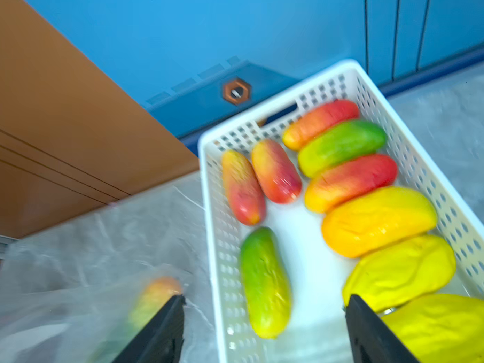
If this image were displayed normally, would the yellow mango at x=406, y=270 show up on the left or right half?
Right.
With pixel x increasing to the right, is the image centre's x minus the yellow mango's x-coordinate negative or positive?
Negative.
